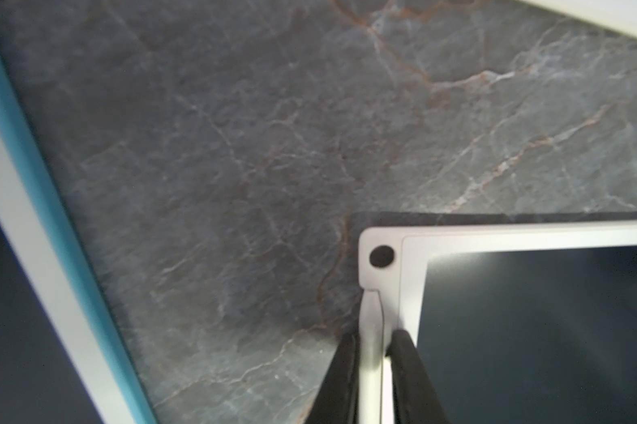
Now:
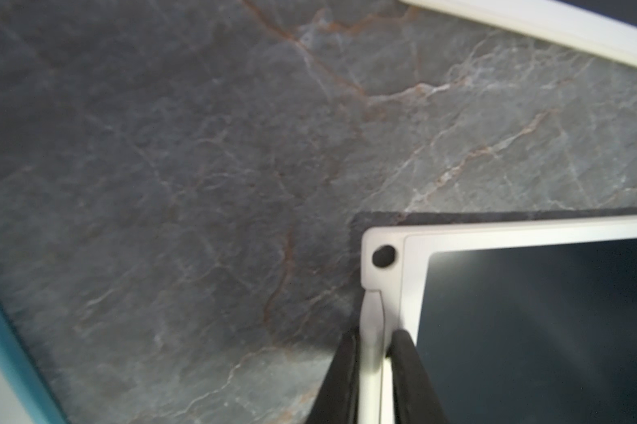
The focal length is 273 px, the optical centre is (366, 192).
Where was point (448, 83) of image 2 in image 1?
[513, 71]
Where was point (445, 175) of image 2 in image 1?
[503, 165]
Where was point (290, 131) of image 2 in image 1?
[355, 115]
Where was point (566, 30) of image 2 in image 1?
out of view
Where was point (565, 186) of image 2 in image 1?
[626, 181]
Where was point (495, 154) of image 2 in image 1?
[555, 145]
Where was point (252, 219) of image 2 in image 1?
[314, 200]
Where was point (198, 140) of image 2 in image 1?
[270, 122]
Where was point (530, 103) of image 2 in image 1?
[596, 93]
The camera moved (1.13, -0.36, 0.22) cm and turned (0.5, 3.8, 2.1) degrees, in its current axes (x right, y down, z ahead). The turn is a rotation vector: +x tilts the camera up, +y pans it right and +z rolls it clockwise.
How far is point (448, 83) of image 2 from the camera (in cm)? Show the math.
In image 1: (513, 71)
Lens distortion: small, but non-square pixels can throw off triangulation
Estimated depth ≈ 7.4 cm
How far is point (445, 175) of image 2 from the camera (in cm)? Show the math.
In image 1: (503, 165)
Lens distortion: small
With the camera's turn undone = (503, 165) rotated by (-0.5, -3.8, -2.1) degrees = (480, 164)
Disparity in x = 480 − 445 = 35 px
Pixels from centre = 480 − 366 = 114 px
Depth = (focal length × move right − pixels from centre × move ahead) / disparity = (273 × 1.13 − 114 × 0.22) / 35 = (308.49 − 25.08) / 35 = 283.41 / 35 = 8.1 cm
